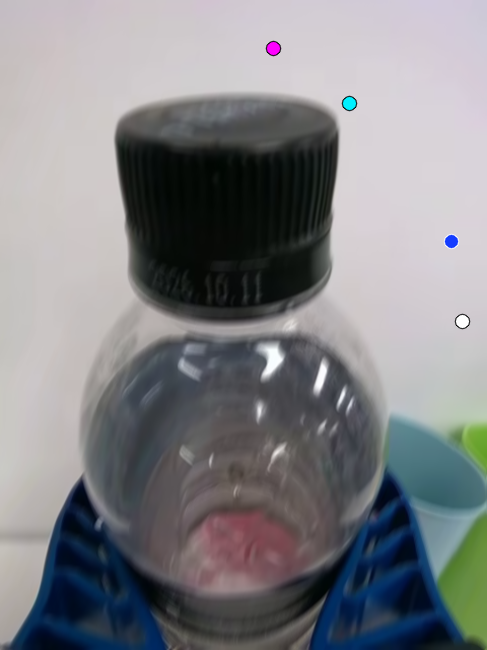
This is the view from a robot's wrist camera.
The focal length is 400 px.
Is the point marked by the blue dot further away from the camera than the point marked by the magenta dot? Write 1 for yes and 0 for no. 1
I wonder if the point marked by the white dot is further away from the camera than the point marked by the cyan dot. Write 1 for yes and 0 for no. 1
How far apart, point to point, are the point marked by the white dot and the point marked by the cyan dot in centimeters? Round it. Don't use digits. twenty-nine centimetres
